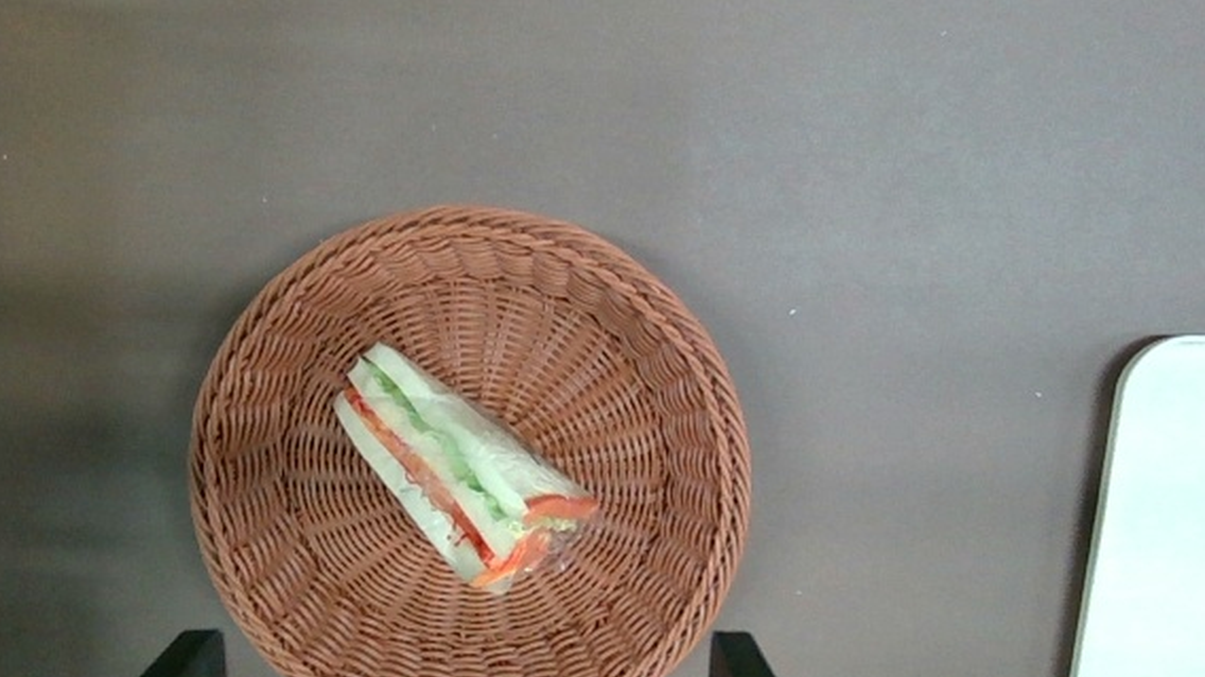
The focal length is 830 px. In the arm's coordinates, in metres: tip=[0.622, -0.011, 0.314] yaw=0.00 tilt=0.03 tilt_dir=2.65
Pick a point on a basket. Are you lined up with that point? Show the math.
Basket: at (510, 304)
Going straight down, the gripper lands at: (526, 392)
Offset right in the picture ≈ -0.009 m
Offset up in the picture ≈ 0.049 m
Picture right, in the arm's axes = (cos(yaw), sin(yaw)) = (cos(0.00), sin(0.00)) = (1.000, 0.000)
Picture up, in the arm's axes = (-sin(yaw), cos(yaw)) = (0.000, 1.000)
Move = offset right × picture right + offset up × picture up = -0.009 × (1.000, 0.000) + 0.049 × (0.000, 1.000) = (-0.009, 0.049) m
New position = tip + move = (0.622, -0.011) + (-0.009, 0.049) = (0.613, 0.038) m
Length of the move = √((-0.009)² + 0.049²) = 0.050 m
Lined up (within 0.02 m)? 0.050 ≥ 0.02, so no
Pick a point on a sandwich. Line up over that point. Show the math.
Sandwich: at (499, 512)
Going straight down, the gripper lands at: (526, 392)
Offset right in the picture ≈ -0.010 m
Offset up in the picture ≈ -0.036 m
Picture right, in the arm's axes = (cos(yaw), sin(yaw)) = (cos(0.00), sin(0.00)) = (1.000, 0.000)
Picture up, in the arm's axes = (-sin(yaw), cos(yaw)) = (0.000, 1.000)
Move = offset right × picture right + offset up × picture up = -0.010 × (1.000, 0.000) + (-0.036) × (0.000, 1.000) = (-0.010, -0.036) m
New position = tip + move = (0.622, -0.011) + (-0.010, -0.036) = (0.612, -0.047) m
Length of the move = √((-0.010)² + (-0.036)²) = 0.037 m
Lined up already (within 0.02 m)? 0.037 ≥ 0.02, so no
